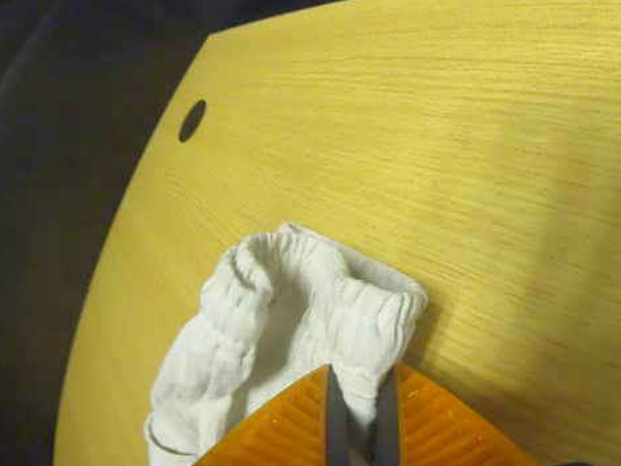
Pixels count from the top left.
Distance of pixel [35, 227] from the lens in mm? 481 millimetres
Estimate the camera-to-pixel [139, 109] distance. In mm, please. 534 millimetres
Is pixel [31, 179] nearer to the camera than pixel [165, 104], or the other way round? Pixel [31, 179]
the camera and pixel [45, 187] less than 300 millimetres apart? No
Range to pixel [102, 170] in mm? 524 millimetres
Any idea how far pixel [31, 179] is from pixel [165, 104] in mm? 225 millimetres
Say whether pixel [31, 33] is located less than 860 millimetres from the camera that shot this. Yes
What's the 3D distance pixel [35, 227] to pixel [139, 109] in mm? 234 millimetres
